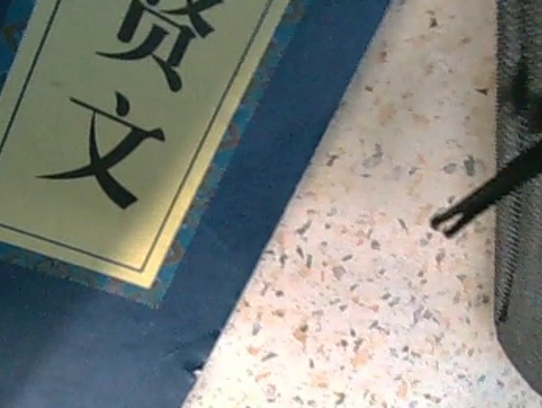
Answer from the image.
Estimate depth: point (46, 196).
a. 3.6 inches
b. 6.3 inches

a. 3.6 inches

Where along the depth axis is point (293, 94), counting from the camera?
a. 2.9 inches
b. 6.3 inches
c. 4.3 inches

c. 4.3 inches

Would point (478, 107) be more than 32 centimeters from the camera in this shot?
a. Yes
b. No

b. No

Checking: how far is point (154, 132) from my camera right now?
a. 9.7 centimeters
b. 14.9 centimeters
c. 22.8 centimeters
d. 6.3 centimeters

a. 9.7 centimeters

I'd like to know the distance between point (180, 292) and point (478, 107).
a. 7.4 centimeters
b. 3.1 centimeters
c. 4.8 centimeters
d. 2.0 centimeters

a. 7.4 centimeters

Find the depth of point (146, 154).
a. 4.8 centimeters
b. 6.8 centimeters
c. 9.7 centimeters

c. 9.7 centimeters

